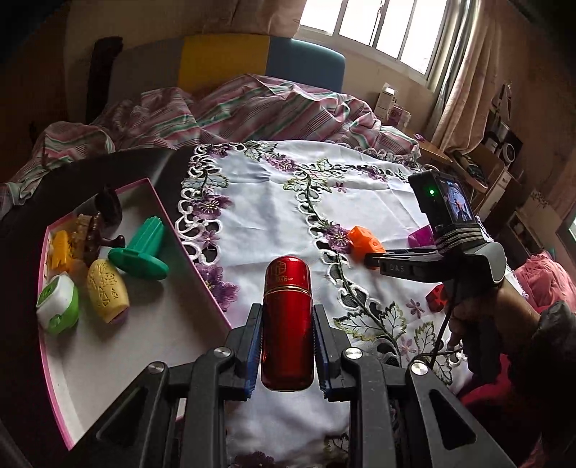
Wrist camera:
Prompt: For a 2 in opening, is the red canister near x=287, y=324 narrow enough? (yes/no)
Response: Yes

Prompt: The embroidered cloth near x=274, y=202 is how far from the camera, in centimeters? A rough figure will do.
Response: About 33 cm

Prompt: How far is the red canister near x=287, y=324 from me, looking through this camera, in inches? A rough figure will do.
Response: About 4 in

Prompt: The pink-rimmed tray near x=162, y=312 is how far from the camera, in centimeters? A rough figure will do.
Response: About 18 cm

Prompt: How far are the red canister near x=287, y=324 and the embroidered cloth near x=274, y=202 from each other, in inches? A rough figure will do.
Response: About 10 in

